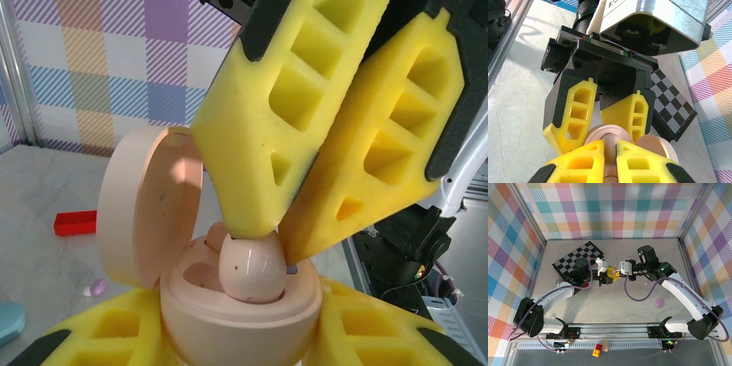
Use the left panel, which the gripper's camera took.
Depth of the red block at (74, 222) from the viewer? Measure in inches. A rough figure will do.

Roughly 18 inches

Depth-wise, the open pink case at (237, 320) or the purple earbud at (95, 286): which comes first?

The open pink case

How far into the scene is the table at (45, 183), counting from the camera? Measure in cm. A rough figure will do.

Roughly 57 centimetres

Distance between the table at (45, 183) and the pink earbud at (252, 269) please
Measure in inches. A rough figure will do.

Roughly 25 inches

